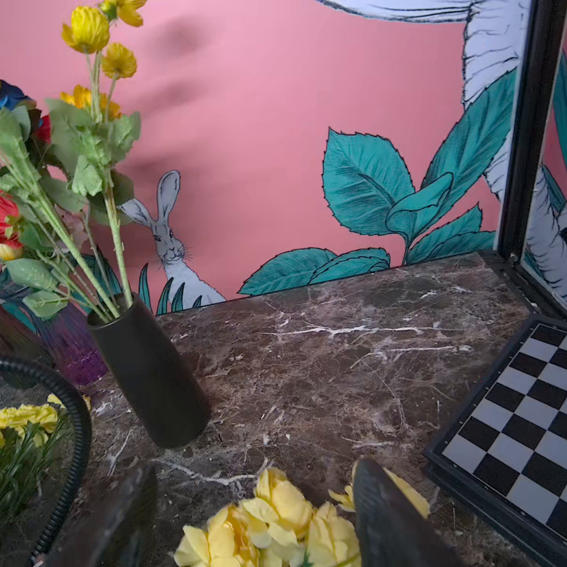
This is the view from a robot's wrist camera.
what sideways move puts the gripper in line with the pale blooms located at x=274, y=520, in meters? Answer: Maybe 0.017 m to the right.
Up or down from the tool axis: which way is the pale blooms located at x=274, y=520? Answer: It's down.
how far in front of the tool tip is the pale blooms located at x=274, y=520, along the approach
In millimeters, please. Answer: Roughly 91 mm.
